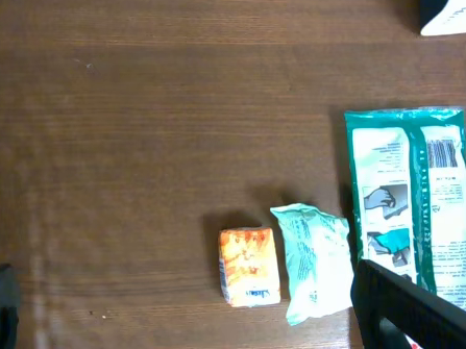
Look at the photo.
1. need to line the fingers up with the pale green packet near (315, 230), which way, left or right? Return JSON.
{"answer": "right"}
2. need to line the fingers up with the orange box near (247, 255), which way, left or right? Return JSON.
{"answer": "right"}
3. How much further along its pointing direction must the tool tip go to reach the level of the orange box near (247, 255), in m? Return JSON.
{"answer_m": 0.190}
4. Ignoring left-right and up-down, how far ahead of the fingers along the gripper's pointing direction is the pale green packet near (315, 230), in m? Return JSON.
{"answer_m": 0.190}
